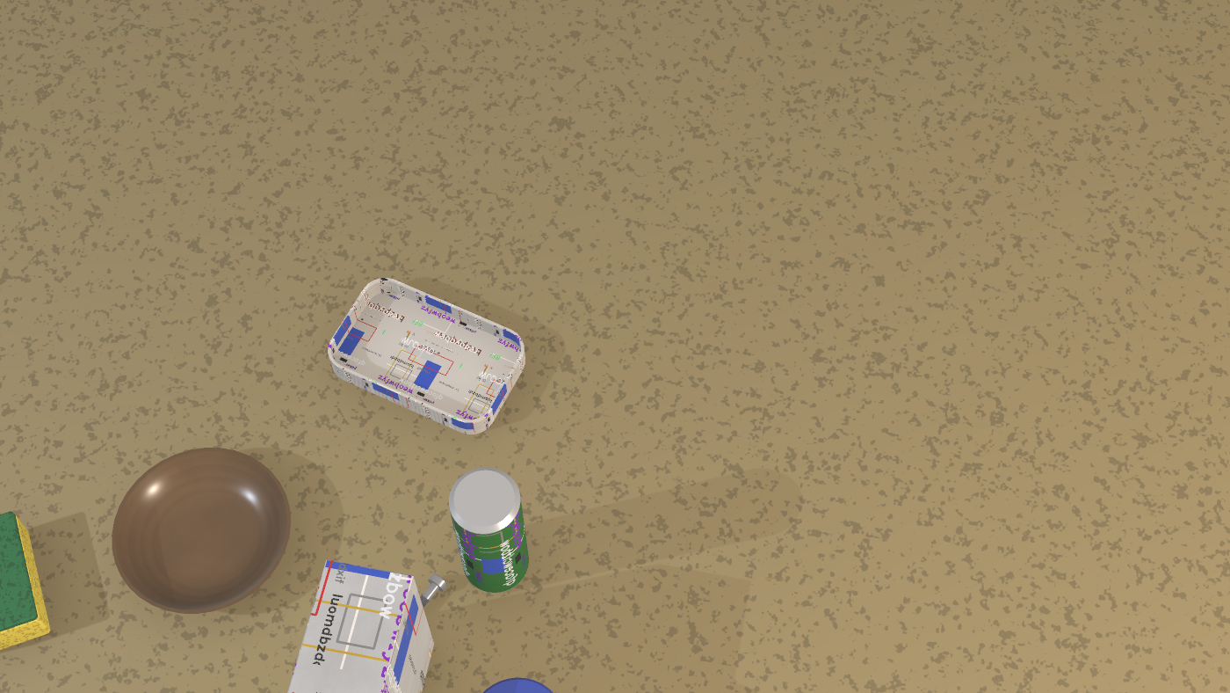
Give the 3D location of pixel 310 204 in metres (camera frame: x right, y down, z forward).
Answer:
(-0.275, -0.128, 1.532)

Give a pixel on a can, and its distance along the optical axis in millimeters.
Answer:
(489,528), 1241 millimeters

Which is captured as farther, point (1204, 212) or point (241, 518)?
point (1204, 212)

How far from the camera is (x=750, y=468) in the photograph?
4.619ft

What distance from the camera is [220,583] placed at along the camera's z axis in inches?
53.43

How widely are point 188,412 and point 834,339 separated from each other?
1.816 feet

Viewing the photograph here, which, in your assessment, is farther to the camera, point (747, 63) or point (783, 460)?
point (747, 63)

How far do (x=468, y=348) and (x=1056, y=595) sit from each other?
0.527 meters

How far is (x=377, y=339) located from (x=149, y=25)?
421 millimetres

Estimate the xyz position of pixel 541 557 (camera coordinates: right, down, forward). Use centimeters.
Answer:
(-5.9, 17.0, 137.2)

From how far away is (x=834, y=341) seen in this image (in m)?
1.464

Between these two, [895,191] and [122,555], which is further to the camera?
[895,191]

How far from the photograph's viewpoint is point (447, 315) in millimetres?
1473

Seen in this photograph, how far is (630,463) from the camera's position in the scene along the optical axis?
141.0cm

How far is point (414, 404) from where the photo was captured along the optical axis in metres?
1.419

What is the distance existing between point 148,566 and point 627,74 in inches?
24.67

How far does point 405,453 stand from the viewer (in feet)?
4.644

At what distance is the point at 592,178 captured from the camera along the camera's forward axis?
5.065 ft

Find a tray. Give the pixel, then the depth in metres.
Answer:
(427, 355), 1.455 metres
